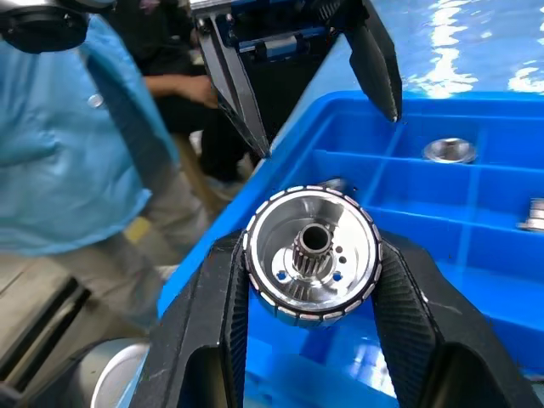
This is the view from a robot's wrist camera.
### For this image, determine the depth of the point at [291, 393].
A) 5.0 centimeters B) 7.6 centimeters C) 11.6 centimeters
C

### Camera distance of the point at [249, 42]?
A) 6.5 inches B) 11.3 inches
A

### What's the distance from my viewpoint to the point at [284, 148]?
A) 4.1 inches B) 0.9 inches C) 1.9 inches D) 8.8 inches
D

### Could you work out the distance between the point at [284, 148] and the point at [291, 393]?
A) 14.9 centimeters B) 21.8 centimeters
A

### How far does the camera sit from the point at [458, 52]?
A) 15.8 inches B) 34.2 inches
A

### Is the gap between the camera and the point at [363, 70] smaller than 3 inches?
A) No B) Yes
A

